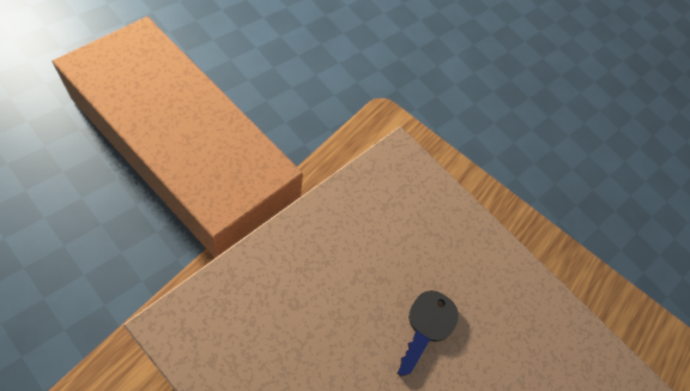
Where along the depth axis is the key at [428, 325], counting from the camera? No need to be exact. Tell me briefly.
24 centimetres.
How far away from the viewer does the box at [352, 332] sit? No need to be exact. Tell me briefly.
Around 24 centimetres.
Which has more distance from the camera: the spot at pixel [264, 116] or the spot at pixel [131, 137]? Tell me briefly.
The spot at pixel [264, 116], it's more distant.
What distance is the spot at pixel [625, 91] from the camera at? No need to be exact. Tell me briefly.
I'd estimate 45 centimetres.
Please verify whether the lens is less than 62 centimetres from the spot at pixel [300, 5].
yep
